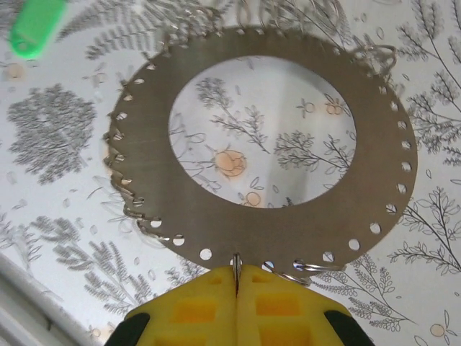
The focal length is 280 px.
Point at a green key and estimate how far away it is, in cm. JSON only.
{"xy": [34, 27], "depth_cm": 17.2}
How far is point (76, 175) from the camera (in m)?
0.18
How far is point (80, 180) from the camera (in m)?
0.18
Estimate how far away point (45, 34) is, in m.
0.17
